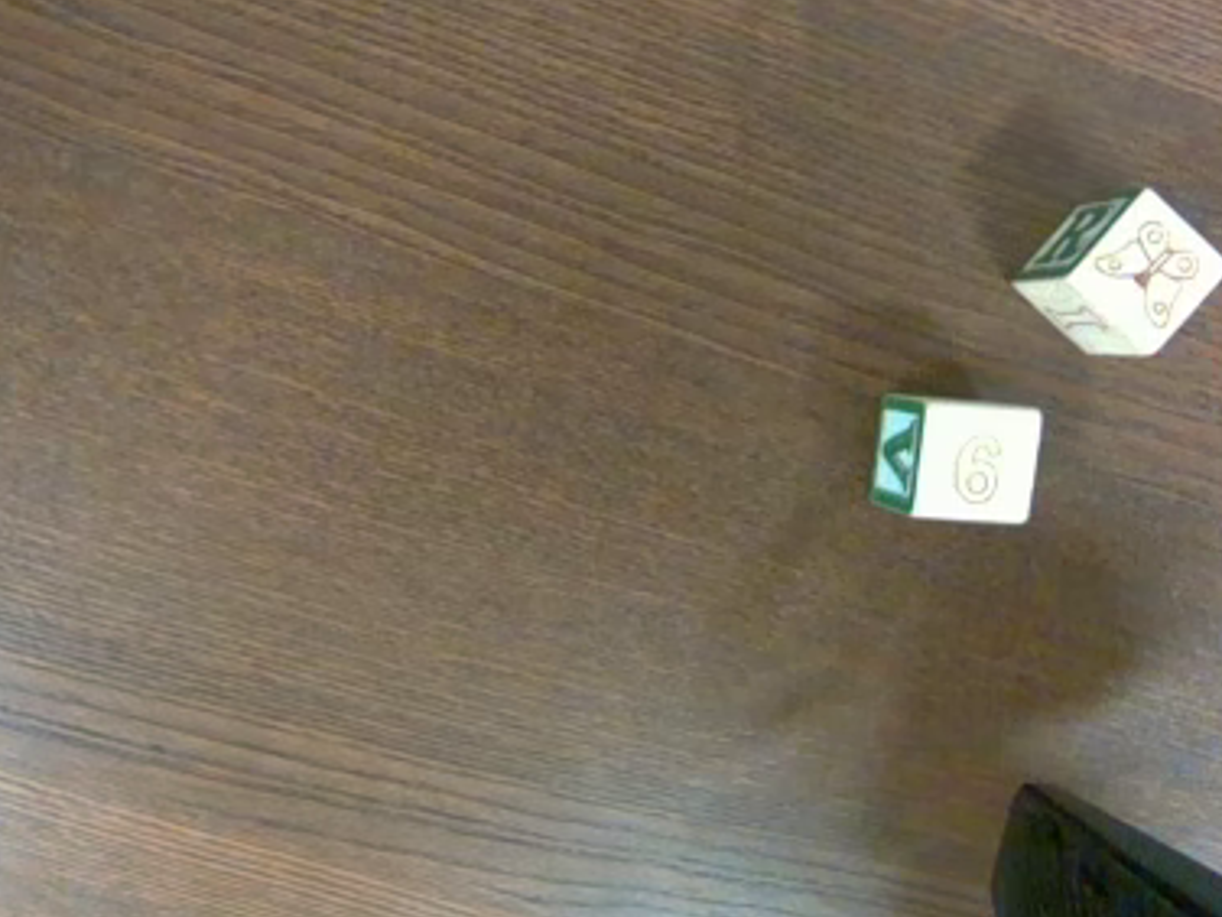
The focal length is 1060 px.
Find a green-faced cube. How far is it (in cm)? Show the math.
Pixel: (1122, 274)
Opposite edges: (1063, 221), (1181, 328)
Span in the image = √((1181 − 1063)² + (328 − 221)²) = 159 px
Physical span ≈ 4.1 cm
Depth = focal length × physical span / span in the image = 1060 × 4.1 / 159 = 27.3 cm
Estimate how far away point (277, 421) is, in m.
0.293
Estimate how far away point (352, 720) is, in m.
0.304
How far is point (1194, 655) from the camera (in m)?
0.308
